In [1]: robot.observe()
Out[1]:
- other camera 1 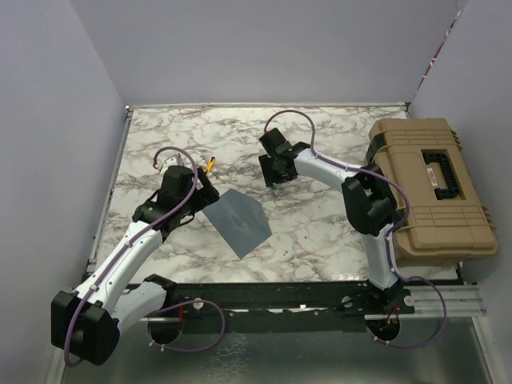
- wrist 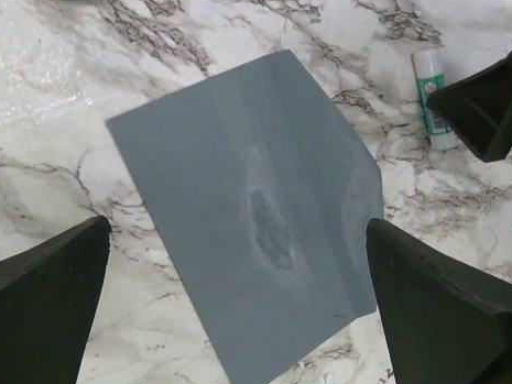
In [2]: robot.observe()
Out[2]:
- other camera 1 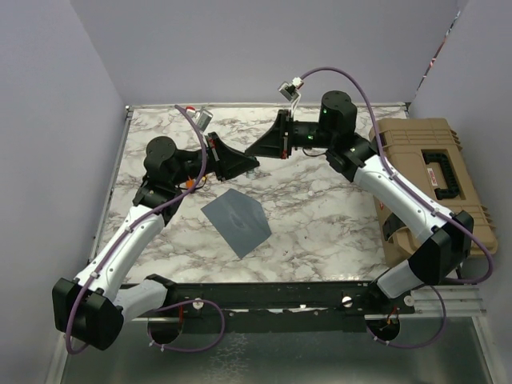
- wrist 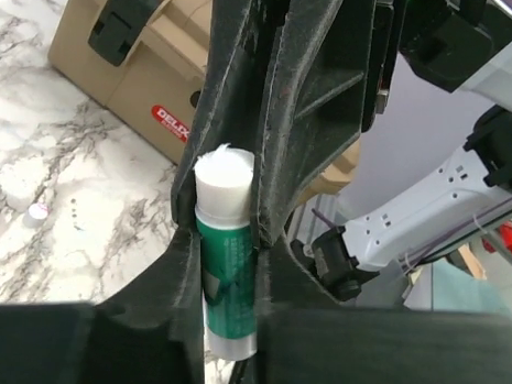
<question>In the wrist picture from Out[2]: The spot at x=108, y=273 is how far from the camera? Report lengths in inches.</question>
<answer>19.6 inches, roughly.</answer>
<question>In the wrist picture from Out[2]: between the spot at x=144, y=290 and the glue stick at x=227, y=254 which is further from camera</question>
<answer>The glue stick at x=227, y=254 is further.</answer>
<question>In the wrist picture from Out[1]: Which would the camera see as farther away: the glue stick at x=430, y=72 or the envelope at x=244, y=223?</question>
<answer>My answer is the glue stick.</answer>
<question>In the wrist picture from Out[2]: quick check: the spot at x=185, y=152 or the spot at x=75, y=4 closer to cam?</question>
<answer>That's the spot at x=185, y=152.</answer>
